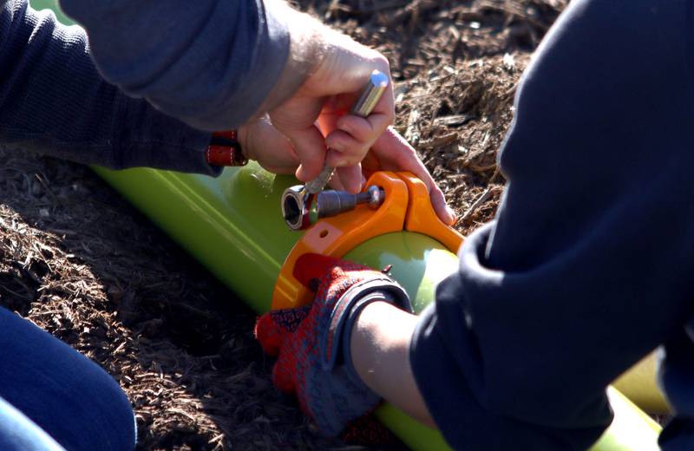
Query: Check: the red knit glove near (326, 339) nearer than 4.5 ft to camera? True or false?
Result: True.
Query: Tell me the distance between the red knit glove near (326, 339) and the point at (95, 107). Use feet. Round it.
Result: 1 ft.
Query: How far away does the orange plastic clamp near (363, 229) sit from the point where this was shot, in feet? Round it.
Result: 4 ft.
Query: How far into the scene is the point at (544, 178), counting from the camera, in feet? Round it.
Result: 3 ft.
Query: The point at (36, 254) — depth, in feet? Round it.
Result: 4 ft.
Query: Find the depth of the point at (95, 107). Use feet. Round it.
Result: 4 ft.
